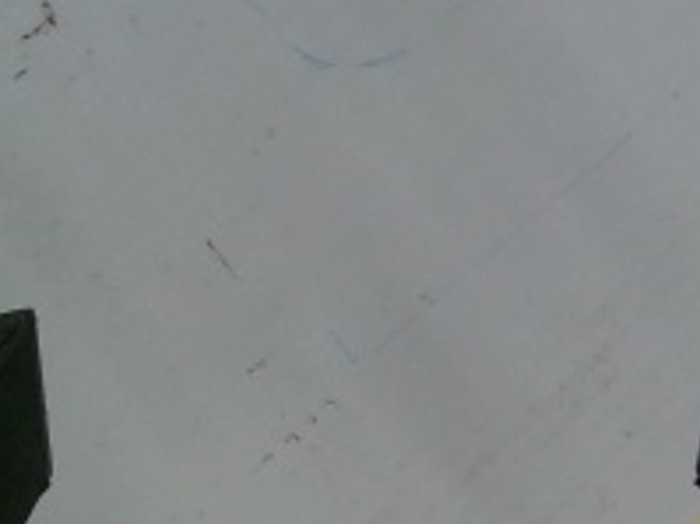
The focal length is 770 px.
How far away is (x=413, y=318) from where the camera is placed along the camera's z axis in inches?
10.50

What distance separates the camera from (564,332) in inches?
10.75

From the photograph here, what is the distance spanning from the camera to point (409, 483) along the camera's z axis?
267 mm

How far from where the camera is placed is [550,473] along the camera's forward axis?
0.272 m

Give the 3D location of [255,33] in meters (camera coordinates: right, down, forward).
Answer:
(-0.032, -0.077, 0.261)

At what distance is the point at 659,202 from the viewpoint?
277mm

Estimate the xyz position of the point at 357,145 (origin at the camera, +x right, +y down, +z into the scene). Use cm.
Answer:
(0.2, -3.9, 26.4)

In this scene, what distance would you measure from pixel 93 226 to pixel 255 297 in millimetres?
59

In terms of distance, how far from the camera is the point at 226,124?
10.21 inches

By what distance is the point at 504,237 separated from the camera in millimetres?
270

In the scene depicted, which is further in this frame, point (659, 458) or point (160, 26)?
point (659, 458)

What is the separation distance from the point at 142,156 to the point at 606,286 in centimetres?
16.7

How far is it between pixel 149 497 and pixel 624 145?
0.206 metres

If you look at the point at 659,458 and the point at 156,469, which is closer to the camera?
the point at 156,469

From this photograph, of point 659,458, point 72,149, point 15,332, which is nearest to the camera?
point 15,332

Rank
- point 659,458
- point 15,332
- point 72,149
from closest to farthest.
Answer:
point 15,332, point 72,149, point 659,458

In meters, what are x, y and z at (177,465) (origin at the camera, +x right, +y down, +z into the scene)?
(-0.060, 0.070, 0.257)

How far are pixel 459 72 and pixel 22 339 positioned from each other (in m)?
0.210

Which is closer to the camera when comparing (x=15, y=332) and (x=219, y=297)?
(x=15, y=332)

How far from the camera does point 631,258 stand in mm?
276

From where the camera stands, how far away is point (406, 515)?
26.6 cm

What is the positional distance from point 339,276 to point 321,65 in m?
0.072

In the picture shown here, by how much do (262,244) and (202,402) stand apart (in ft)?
0.191
